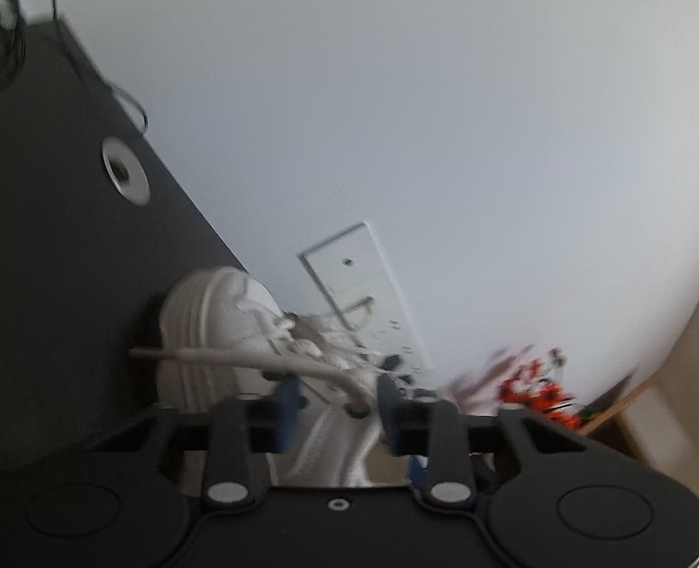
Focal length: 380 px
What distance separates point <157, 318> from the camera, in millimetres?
The depth is 217 mm.
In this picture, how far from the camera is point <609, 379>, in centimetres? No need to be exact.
The camera is 136 cm from point <609, 379>.
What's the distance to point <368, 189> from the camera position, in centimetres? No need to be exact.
It's roughly 45 cm from the lens.
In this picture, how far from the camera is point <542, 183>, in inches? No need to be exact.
Estimated at 21 in.
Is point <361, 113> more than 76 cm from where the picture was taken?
no
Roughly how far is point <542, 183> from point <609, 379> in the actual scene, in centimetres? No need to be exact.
Somewhere around 131 cm.
